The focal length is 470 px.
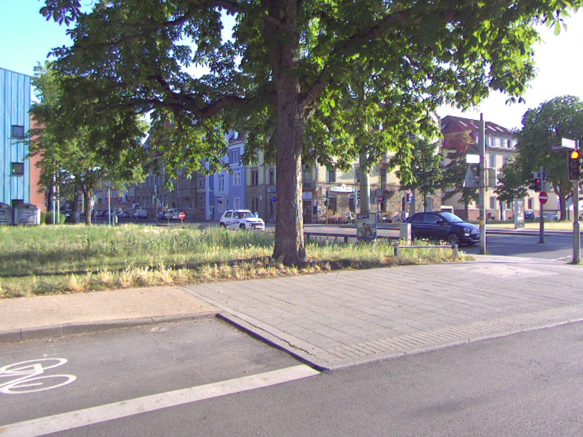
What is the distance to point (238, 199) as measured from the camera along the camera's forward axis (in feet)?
227

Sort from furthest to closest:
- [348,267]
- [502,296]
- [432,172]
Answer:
[432,172], [348,267], [502,296]

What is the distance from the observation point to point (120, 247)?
39.7 ft

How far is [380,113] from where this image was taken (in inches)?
541

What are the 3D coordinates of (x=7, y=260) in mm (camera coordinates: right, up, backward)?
(-6026, -855, -9567)

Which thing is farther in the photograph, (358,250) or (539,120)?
(539,120)

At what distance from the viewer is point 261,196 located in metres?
64.2

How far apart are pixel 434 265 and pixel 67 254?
8289mm

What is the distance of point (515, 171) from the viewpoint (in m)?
65.4

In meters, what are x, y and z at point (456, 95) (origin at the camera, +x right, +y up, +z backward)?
(4.49, 3.24, -12.90)

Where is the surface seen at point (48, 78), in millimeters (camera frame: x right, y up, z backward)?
(-5634, 3118, -10355)

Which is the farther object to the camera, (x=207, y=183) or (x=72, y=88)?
(x=207, y=183)

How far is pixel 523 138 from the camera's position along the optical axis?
2470 inches

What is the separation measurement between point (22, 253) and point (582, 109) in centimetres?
6580

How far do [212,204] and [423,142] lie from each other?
124 feet

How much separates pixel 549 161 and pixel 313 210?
30035mm

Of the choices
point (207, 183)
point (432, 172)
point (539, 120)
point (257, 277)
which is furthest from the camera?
point (207, 183)

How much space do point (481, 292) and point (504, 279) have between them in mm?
1638

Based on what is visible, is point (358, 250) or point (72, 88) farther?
point (358, 250)

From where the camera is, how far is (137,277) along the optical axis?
25.9 feet

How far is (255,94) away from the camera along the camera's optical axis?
10482 millimetres

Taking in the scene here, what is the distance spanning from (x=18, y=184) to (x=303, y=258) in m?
39.7

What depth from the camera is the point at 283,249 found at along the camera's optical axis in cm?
997
